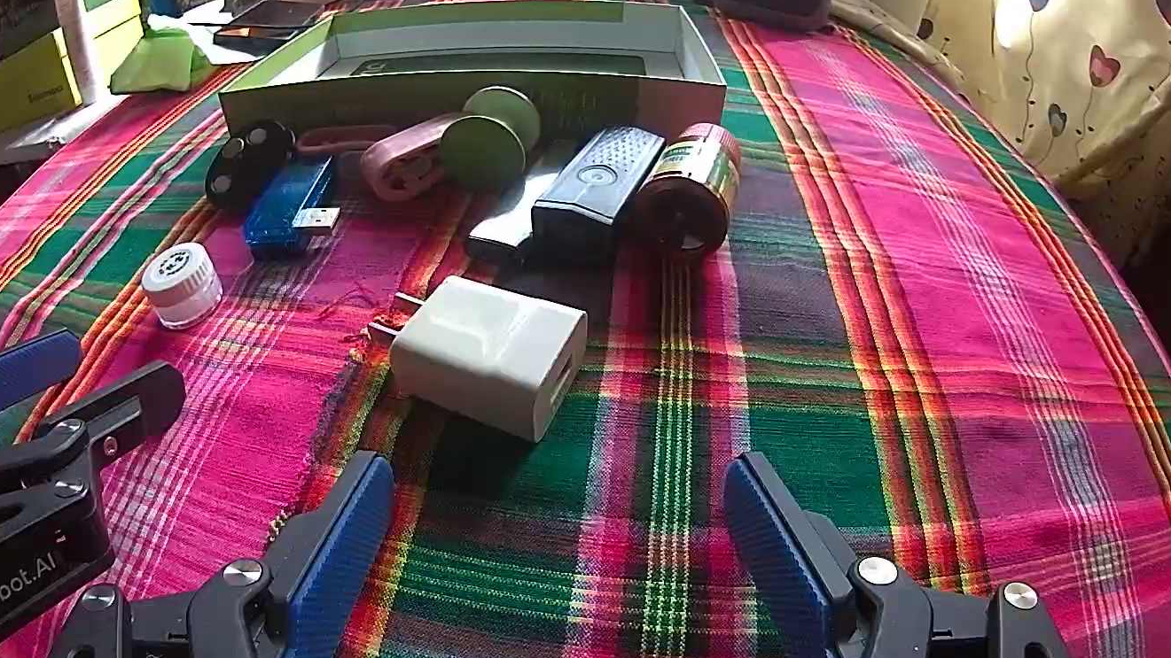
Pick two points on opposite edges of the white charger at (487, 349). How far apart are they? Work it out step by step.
Real span ≈ 3.3 cm
Opposite edges: (462, 416), (510, 291)
Span in pixels = √((510 - 462)² + (416 - 291)²) = 134 px
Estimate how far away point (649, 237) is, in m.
0.169
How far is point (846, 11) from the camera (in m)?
0.472
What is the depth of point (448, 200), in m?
0.202
